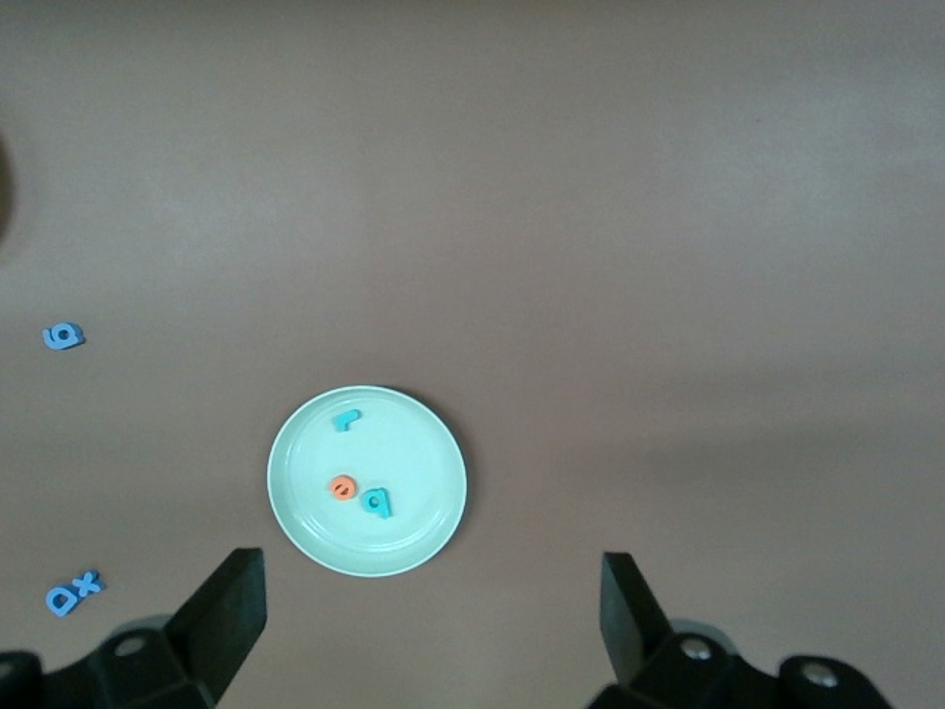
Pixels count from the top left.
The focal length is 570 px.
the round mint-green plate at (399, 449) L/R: Left.
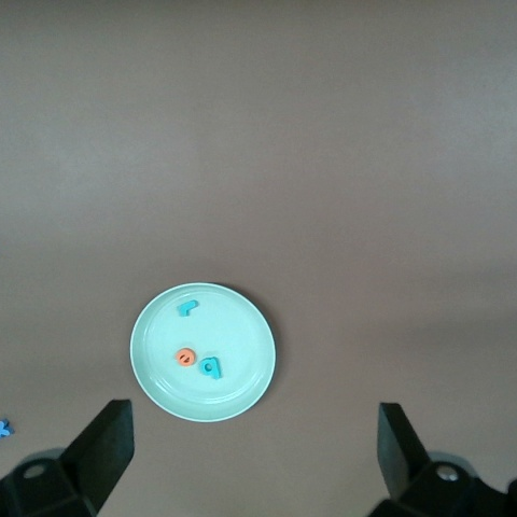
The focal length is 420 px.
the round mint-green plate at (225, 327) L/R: Left.
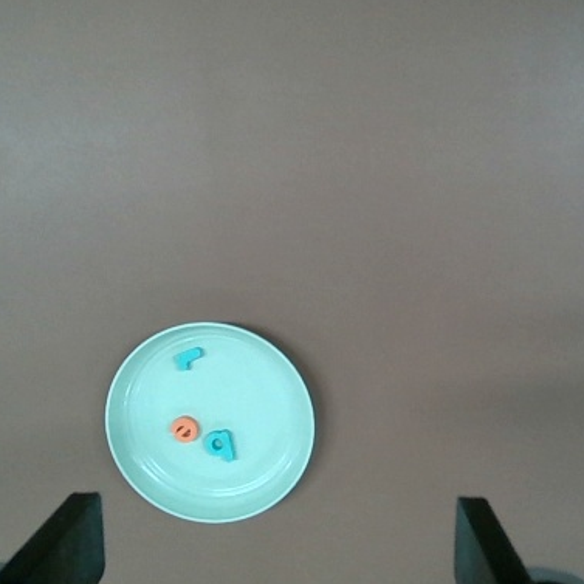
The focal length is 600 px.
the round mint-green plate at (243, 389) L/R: Left.
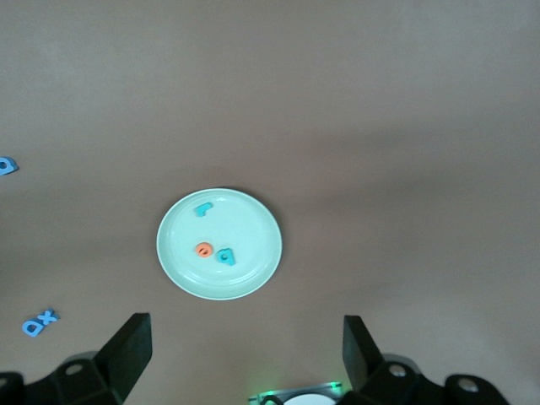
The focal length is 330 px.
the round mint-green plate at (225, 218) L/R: Left.
